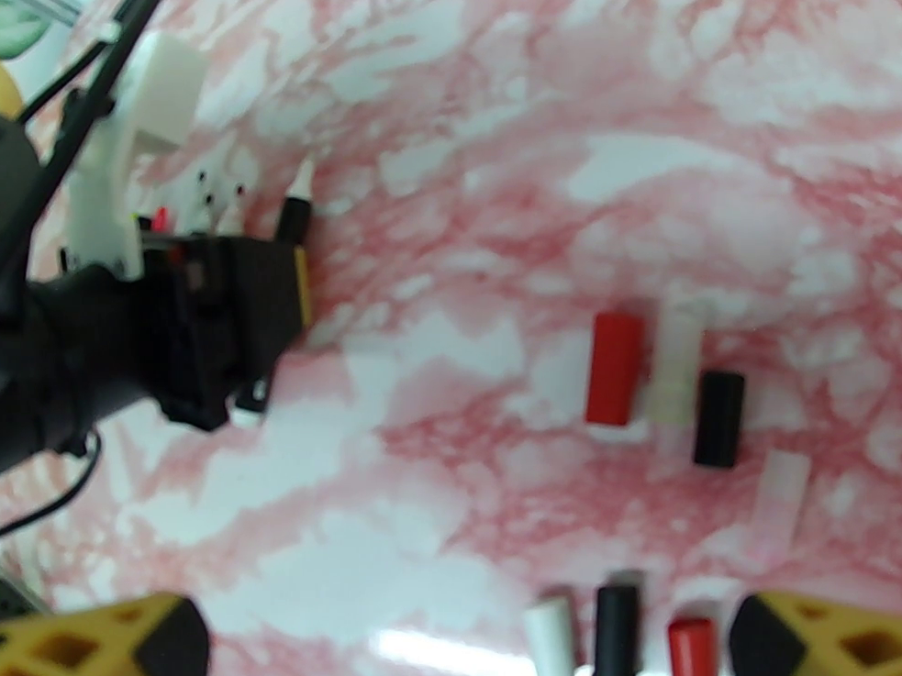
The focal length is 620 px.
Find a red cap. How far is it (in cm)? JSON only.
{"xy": [611, 368], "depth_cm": 19.9}
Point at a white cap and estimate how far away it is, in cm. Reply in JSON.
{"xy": [551, 642], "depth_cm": 19.0}
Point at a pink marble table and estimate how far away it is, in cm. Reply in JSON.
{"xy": [485, 129], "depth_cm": 25.6}
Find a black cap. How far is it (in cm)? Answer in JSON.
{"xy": [718, 419], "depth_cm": 18.1}
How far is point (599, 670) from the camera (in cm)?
18.1
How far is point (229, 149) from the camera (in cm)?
33.9
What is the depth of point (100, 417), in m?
0.18
